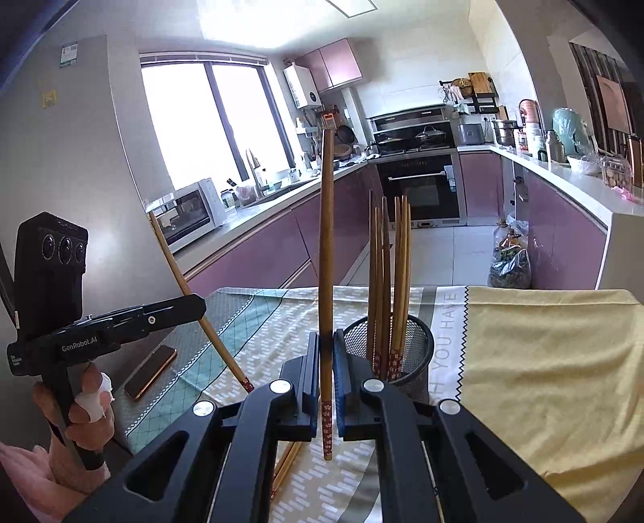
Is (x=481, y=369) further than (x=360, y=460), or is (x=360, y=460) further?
(x=481, y=369)

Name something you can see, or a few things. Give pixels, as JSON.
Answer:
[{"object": "slanting chopstick", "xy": [181, 277]}]

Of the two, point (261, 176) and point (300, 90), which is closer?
point (261, 176)

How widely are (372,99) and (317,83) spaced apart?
65.8cm

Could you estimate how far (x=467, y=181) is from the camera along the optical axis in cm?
190.5

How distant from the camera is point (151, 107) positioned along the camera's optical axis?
104.0 cm

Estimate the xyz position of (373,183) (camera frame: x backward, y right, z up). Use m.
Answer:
(-2.345, 0.513, 0.962)

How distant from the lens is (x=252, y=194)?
165.0 cm

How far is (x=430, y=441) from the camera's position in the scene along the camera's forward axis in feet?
0.20

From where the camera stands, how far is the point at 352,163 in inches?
79.49

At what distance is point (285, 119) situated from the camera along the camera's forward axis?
2151 mm

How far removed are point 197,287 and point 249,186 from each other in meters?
1.05

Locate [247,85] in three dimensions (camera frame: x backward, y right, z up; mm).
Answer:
(-1792, -743, 1895)

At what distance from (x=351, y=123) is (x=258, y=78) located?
122.3 cm

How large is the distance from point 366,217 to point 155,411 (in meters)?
2.25

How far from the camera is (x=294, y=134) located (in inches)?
87.36

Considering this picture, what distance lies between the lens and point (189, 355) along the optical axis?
16.84 inches

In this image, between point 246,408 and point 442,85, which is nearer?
point 246,408
